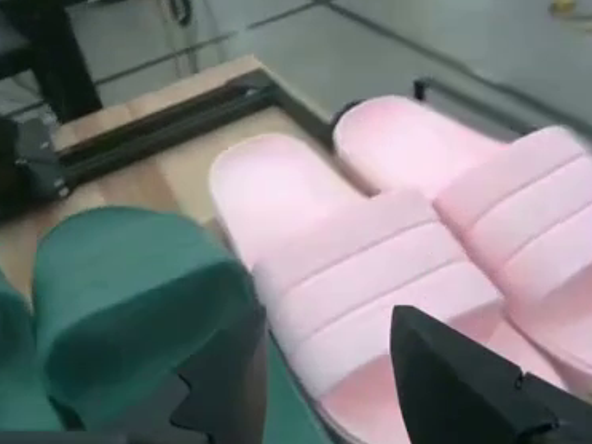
point 305,299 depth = 22.7 cm.
3D distance between point 323,173 and point 358,225 = 8.7 cm.
point 417,72 ↔ point 528,120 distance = 60.4 cm.
3D distance between point 305,299 and point 570,235 = 12.0 cm.
closer to viewer point 323,173 vs point 524,93 = Point 323,173.
point 528,120 vs point 417,72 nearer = Point 528,120.
camera range to point 570,235 = 23.1 cm.
